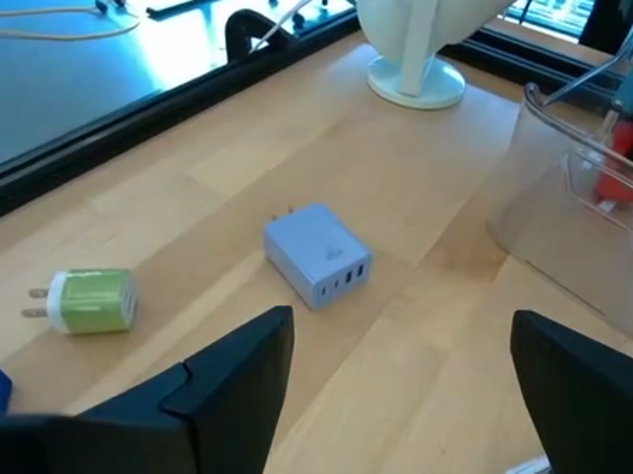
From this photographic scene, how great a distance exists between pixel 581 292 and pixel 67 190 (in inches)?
14.18

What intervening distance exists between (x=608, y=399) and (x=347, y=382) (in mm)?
189

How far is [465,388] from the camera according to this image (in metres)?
0.24

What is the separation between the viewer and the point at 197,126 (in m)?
0.40

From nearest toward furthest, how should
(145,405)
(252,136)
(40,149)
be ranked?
(145,405) < (40,149) < (252,136)

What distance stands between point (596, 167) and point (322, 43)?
36.6 cm

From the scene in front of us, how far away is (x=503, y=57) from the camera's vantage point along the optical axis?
50.2 centimetres

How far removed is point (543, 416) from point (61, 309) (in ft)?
0.76

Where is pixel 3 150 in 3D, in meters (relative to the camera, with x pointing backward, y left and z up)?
(-1.702, 1.088, 0.301)

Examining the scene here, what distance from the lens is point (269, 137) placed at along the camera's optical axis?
0.40m

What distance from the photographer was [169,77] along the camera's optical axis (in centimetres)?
212.3

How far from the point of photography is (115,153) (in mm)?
367

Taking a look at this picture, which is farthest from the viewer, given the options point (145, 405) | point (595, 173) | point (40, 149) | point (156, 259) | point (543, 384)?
point (40, 149)

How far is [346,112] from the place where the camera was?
43.4 centimetres

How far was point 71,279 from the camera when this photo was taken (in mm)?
250

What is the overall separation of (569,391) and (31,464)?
3.08 inches

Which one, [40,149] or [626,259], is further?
[40,149]

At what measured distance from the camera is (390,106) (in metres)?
0.45

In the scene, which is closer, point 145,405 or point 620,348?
point 145,405

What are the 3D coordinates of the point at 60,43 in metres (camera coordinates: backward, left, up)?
(-2.262, 1.190, 0.905)

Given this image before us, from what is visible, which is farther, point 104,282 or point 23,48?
point 23,48

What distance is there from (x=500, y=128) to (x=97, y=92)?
1.97 metres

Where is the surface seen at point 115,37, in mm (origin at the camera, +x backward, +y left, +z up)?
(-2348, 977, 976)
